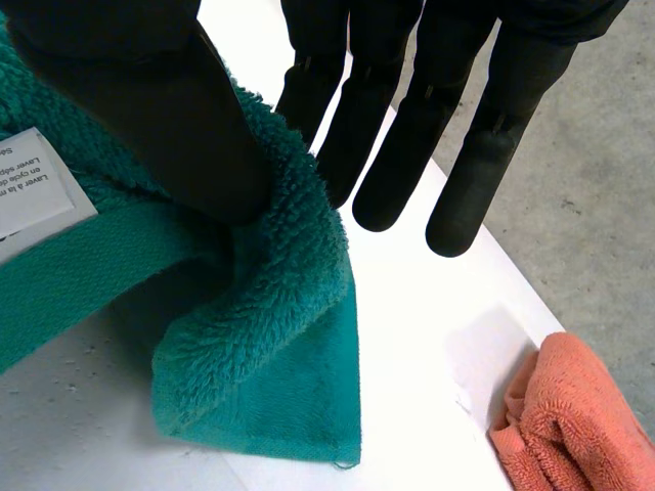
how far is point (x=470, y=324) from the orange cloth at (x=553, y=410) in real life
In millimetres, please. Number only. 121
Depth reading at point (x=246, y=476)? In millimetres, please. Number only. 145
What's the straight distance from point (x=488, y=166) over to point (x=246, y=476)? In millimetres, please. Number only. 134
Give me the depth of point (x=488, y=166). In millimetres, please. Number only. 117
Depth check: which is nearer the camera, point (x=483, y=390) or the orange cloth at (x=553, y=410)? orange cloth at (x=553, y=410)
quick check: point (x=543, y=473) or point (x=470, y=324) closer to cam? point (x=543, y=473)
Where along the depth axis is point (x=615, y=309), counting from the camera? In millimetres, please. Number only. 566
